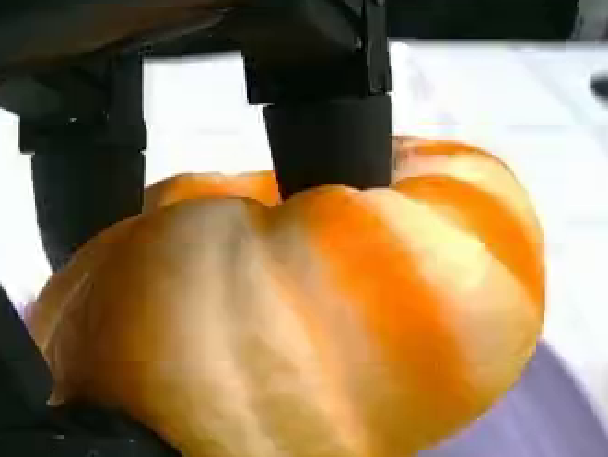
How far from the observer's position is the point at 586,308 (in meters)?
0.315

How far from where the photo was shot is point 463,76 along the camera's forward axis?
1.616 feet

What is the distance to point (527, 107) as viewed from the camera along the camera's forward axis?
463 mm

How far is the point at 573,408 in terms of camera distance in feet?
0.797

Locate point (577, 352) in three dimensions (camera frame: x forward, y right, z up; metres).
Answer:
(0.292, 0.108, -0.049)

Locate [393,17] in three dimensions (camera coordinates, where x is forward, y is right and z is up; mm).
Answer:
(676, 84, 199)

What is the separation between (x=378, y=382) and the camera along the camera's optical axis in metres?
0.107

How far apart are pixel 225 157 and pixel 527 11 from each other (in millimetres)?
455

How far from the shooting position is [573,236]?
1.165ft

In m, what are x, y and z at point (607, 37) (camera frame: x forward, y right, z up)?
(0.754, 0.316, 0.200)

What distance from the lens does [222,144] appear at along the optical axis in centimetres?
39.0

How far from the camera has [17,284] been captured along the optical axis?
0.946 ft

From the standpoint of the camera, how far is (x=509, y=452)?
242mm
